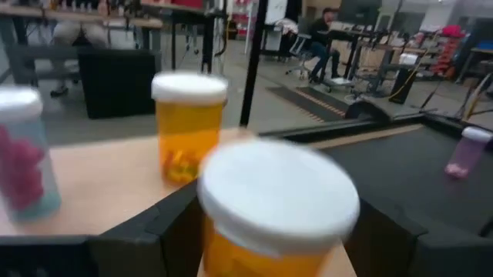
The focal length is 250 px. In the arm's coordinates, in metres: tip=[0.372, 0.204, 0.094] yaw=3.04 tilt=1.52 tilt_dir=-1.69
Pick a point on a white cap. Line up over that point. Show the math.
White cap: at (262, 215)
Spot straight below the gripper: (249, 267)
Gap right in the image: about -0.010 m (measured in the arm's xy plane; from this camera angle, the point appears right of the landing spot)
Gap up in the image: about -0.041 m (measured in the arm's xy plane; from this camera angle, the point appears above the landing spot)
Image right, in the arm's axes = (cos(yaw), sin(yaw)) = (cos(3.04), sin(3.04)) = (-0.995, 0.101)
Image up, in the arm's axes = (-sin(yaw), cos(yaw)) = (-0.101, -0.995)
Move = gap right * image right + gap up * image up = -0.010 * (-0.995, 0.101) + (-0.041) * (-0.101, -0.995) = (0.014, 0.040) m
Goal = tip + move = (0.372, 0.204) + (0.014, 0.040) = (0.386, 0.244) m
Length of the move = sqrt(0.014^2 + 0.040^2) = 0.042 m
Already lined up (within 0.02 m)? 0.042 >= 0.02, so no
